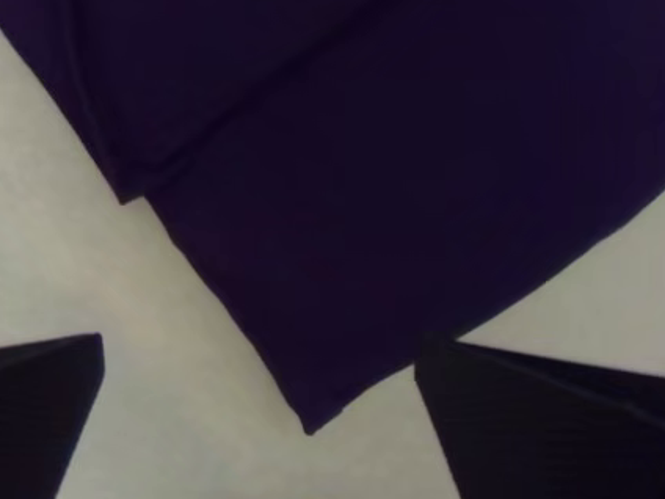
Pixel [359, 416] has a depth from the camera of 0.30 m.
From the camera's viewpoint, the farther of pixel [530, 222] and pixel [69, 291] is pixel [530, 222].
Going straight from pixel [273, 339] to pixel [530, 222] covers 0.16 m.
